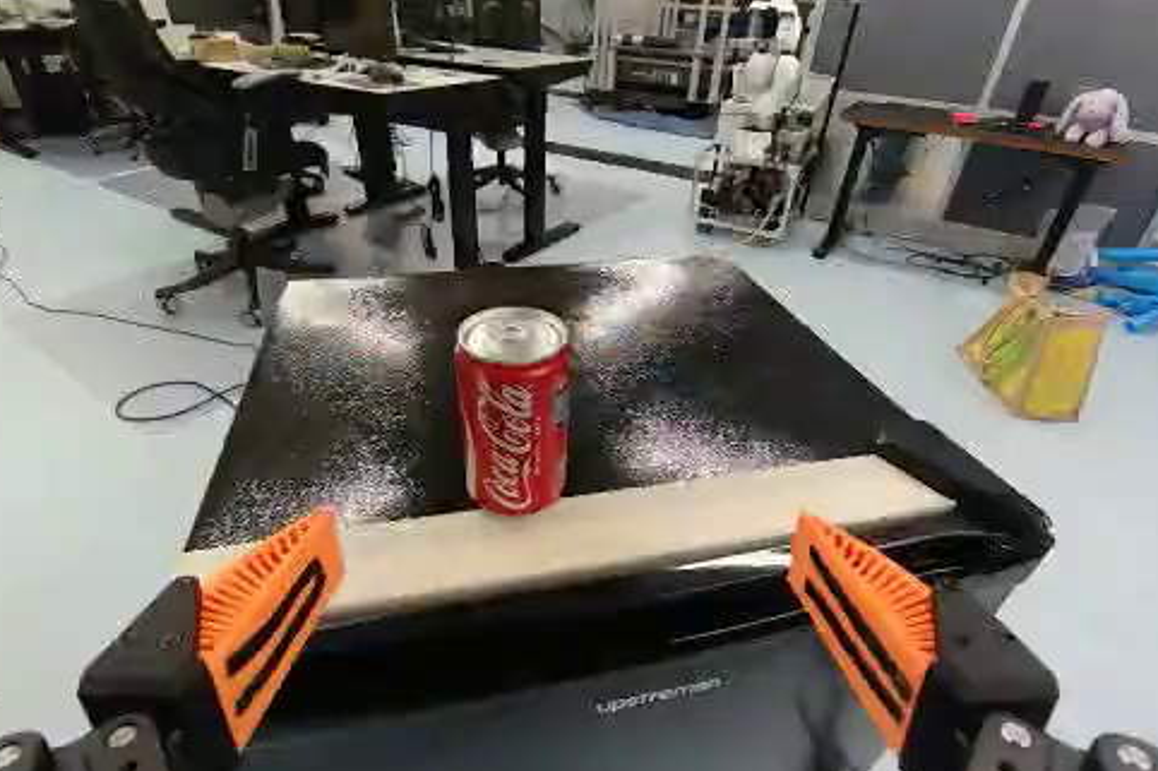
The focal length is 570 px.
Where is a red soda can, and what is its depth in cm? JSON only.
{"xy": [515, 416], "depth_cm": 27.8}
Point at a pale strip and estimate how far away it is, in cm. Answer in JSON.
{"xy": [613, 541], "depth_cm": 30.8}
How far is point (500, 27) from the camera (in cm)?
269.5
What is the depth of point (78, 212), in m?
2.880
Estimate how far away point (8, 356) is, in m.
1.816
